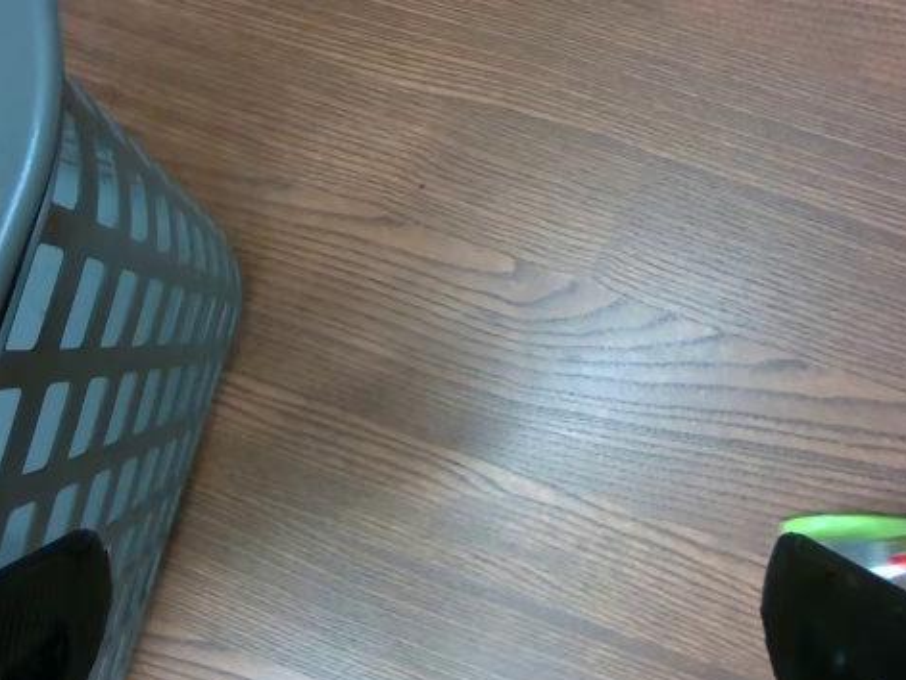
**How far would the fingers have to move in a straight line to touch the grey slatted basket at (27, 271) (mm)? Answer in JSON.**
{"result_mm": 111}

